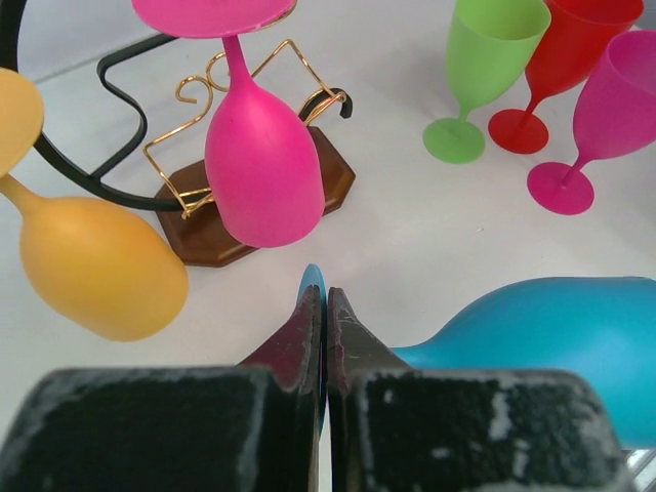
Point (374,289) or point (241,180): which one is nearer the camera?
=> Point (241,180)
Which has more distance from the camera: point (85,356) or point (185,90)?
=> Point (185,90)
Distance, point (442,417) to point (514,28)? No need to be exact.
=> 44 centimetres
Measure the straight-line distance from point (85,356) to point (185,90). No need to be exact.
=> 36 centimetres
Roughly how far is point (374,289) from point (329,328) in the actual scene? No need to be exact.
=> 30 centimetres
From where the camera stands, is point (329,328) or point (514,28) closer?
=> Point (329,328)
